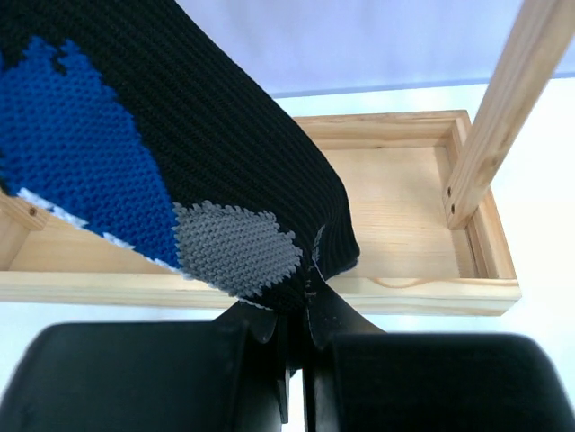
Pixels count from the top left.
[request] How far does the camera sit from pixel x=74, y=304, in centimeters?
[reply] 38.9 centimeters.
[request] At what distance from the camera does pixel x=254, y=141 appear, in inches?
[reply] 3.6 inches.
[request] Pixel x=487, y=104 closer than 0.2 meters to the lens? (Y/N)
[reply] N.
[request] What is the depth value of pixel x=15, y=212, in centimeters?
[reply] 42.1 centimeters.
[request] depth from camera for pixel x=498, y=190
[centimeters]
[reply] 41.1 centimeters.
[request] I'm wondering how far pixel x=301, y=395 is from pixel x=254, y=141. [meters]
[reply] 0.285 meters.
